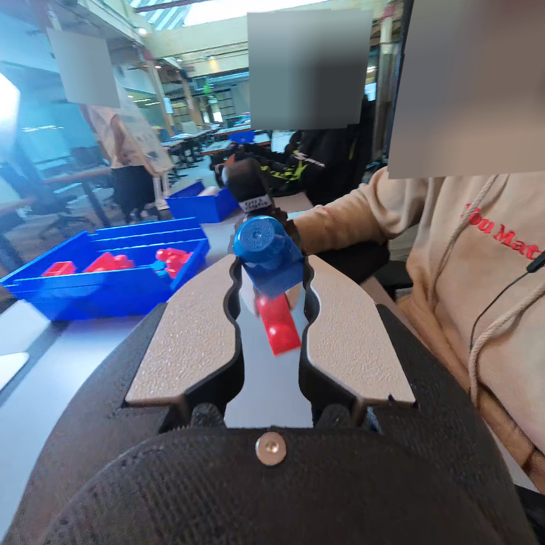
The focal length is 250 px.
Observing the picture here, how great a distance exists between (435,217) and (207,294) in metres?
0.35

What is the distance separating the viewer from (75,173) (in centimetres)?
289.1

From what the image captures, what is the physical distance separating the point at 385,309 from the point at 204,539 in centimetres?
7.9

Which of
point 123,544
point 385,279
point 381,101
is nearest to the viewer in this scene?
point 123,544

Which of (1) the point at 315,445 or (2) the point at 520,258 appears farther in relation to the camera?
(2) the point at 520,258

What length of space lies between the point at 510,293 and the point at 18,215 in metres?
2.55

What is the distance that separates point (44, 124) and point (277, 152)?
599.2cm

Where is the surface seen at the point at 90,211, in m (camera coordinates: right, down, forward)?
(-2.949, -0.980, 4.115)

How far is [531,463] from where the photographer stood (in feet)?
0.72

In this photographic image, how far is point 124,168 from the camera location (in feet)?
5.86

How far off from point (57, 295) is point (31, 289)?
1.54 inches

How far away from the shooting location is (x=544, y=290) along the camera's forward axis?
214 millimetres

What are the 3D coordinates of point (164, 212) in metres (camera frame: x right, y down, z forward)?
(-0.499, -0.276, 1.170)

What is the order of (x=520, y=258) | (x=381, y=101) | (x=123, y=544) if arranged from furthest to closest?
(x=381, y=101) > (x=520, y=258) > (x=123, y=544)

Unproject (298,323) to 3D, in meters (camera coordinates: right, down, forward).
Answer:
(0.040, 0.077, 0.378)

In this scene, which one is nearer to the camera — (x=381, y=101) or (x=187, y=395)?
(x=187, y=395)

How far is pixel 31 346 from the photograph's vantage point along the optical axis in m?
0.43

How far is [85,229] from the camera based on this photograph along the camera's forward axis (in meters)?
3.62

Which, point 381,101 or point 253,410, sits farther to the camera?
point 381,101

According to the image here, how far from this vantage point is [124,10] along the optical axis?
5016mm

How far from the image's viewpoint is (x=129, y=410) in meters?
0.06

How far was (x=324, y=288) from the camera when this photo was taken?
0.336 ft

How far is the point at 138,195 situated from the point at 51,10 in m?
4.42
